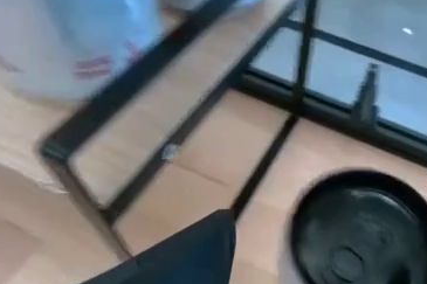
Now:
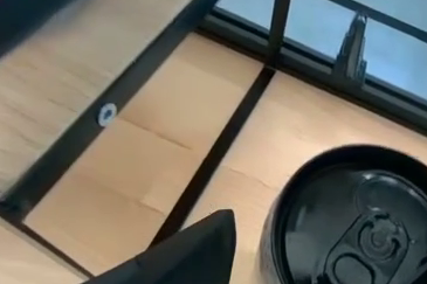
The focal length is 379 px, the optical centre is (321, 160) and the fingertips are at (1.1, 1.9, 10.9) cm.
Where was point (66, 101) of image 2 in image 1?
[143, 143]
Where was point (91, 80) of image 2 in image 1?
[159, 127]
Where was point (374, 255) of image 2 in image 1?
[364, 248]
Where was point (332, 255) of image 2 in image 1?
[332, 249]
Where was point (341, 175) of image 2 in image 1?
[341, 192]
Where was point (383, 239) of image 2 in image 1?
[371, 237]
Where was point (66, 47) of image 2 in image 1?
[144, 104]
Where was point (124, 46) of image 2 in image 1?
[182, 101]
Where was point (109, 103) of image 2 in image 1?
[171, 142]
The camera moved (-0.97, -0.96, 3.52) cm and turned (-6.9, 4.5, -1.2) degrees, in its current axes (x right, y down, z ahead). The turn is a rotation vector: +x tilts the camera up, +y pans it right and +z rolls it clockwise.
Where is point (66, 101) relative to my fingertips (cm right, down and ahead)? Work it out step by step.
In image 1: (143, 143)
Lens distortion: small
Without the rotation = (143, 143) rotated by (6.9, -4.5, 1.2) degrees = (103, 91)
Parallax in x = 103 - 66 = 37 px
Pixels from centre = 103 - 321 = -218 px
Depth = (focal length · move right - pixels from centre · move ahead) / parallax = (379 · (-0.97) - (-218) · 3.52) / 37 = (-367.63 - (-767.36)) / 37 = 399.73 / 37 = 10.8 cm
Right of the camera = (x - centre x) · depth / focal length = (66 - 321) · 10.8 / 379 = -7.3 cm
Down from the camera = (y - centre y) · depth / focal length = (101 - 160) · 10.8 / 379 = -1.7 cm
Offset = (right, down, depth) - fingertips = (-7.3, -1.7, 10.8) - (1.1, 1.9, 10.9) = (-8.4, -3.6, -0.1) cm
Would closing now pinch that exact spot? no
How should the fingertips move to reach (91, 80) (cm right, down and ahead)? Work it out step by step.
In image 1: (159, 127)
Lens distortion: small
Without the rotation = (159, 127) rotated by (6.9, -4.5, 1.2) degrees = (120, 74)
Parallax in x = 120 - 91 = 29 px
Pixels from centre = 120 - 321 = -201 px
Depth = (focal length · move right - pixels from centre · move ahead) / parallax = (379 · (-0.97) - (-201) · 3.52) / 29 = (-367.63 - (-707.52)) / 29 = 339.89 / 29 = 11.7 cm
Right of the camera = (x - centre x) · depth / focal length = (91 - 321) · 11.7 / 379 = -7.1 cm
Down from the camera = (y - centre y) · depth / focal length = (80 - 160) · 11.7 / 379 = -2.5 cm
Offset = (right, down, depth) - fingertips = (-7.1, -2.5, 11.7) - (1.1, 1.9, 10.9) = (-8.2, -4.4, 0.8) cm
Would closing now pinch that exact spot? no
